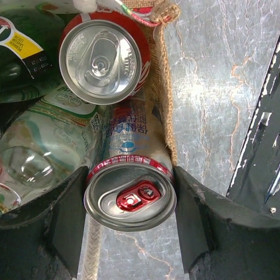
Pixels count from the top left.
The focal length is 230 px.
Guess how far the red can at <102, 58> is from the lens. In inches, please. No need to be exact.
around 6 in
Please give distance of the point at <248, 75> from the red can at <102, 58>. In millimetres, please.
around 194 mm
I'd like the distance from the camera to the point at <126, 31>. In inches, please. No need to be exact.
around 5 in
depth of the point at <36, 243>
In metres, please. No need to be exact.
around 0.06 m
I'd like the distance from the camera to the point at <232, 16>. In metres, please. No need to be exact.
around 0.23 m
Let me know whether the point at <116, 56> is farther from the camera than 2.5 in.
yes
